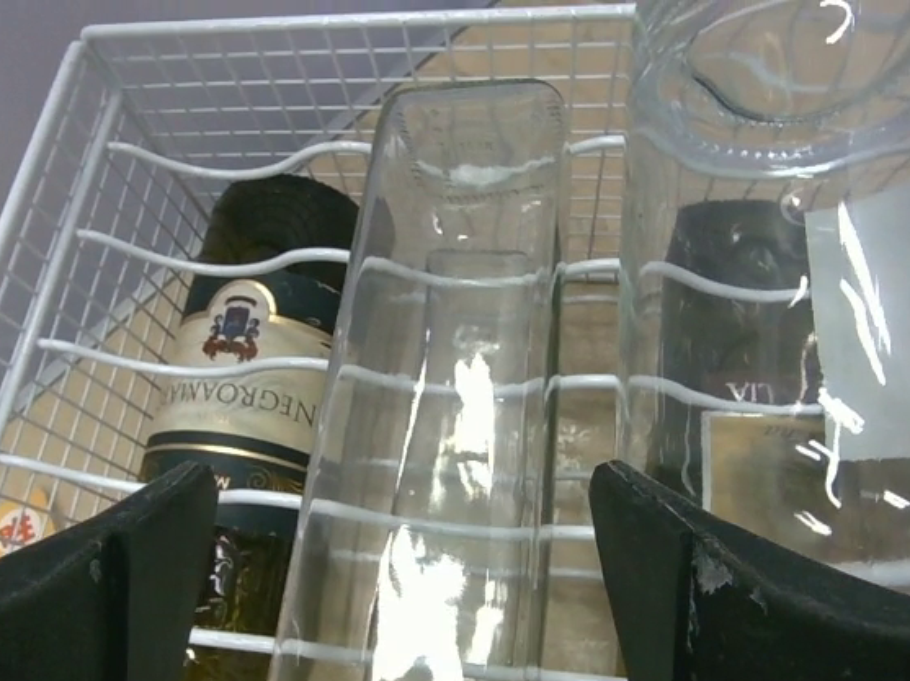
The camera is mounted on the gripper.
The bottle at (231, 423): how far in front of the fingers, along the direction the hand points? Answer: 6.9 centimetres.
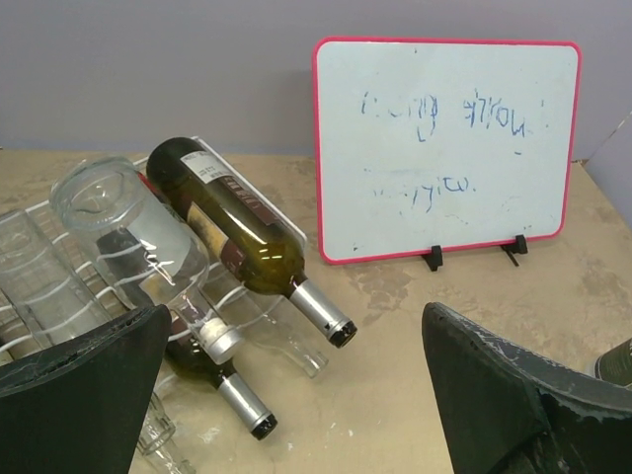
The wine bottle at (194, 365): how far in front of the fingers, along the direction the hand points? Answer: 12.0 centimetres.
